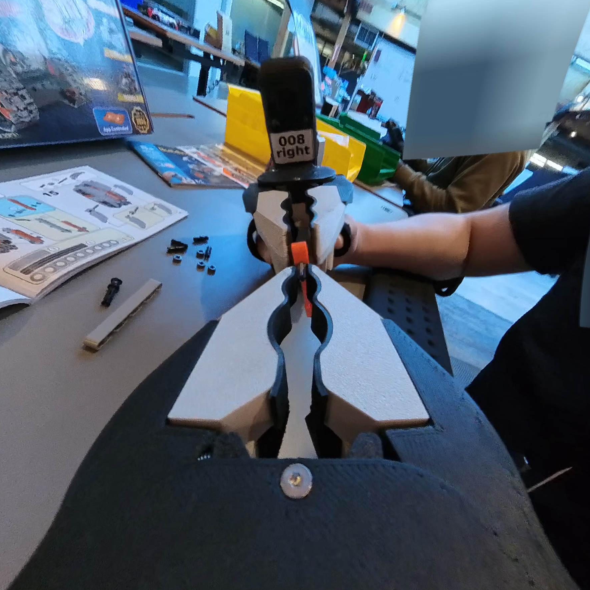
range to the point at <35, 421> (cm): 13.7
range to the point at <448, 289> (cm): 109.0
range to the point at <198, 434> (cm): 6.3
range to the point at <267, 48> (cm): 447.6
